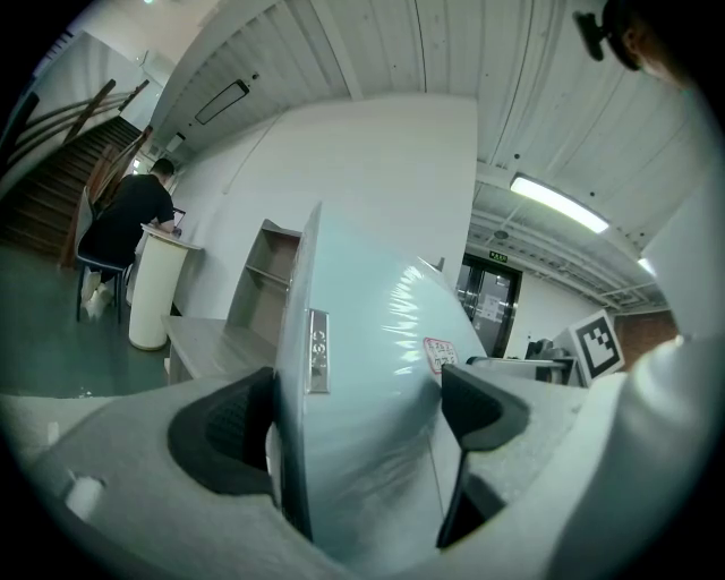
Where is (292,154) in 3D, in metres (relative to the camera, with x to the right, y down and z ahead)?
(-0.535, -1.025, 1.061)

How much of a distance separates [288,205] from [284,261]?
381 mm

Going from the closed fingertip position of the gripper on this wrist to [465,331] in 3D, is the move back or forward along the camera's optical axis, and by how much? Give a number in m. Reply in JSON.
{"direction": "forward", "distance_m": 0.044}

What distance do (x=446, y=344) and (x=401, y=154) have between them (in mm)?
1074

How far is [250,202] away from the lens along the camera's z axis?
3.523 feet

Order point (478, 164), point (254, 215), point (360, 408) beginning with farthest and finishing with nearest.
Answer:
point (478, 164), point (254, 215), point (360, 408)

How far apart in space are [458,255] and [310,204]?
0.818 metres

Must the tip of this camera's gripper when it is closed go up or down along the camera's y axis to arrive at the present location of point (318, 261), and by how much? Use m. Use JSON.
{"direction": "up", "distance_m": 0.070}

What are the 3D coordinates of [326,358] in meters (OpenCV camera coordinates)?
(-0.016, 0.031, 0.072)

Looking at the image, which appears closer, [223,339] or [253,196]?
[223,339]

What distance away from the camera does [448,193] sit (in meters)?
0.714

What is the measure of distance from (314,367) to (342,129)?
151.7 cm

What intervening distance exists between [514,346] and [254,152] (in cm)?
486.6

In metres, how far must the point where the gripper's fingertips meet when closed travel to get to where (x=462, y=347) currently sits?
0.087

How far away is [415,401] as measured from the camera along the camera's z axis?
0.283 ft

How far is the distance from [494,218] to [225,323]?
10.046 feet

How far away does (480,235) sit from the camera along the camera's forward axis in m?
2.613

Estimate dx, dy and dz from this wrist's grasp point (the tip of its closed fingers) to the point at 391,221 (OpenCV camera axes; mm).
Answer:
(125, -365, 651)

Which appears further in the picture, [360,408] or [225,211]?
[225,211]

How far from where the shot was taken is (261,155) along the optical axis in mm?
1193

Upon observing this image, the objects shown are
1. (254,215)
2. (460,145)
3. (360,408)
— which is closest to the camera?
(360,408)

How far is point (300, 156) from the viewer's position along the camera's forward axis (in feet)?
3.374

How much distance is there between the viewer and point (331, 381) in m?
0.067

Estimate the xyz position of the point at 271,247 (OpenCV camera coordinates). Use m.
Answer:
(-0.518, -0.231, 0.889)

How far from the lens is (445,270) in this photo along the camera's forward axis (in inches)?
26.00

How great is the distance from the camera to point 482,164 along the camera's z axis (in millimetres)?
1392

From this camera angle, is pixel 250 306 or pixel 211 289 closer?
pixel 250 306
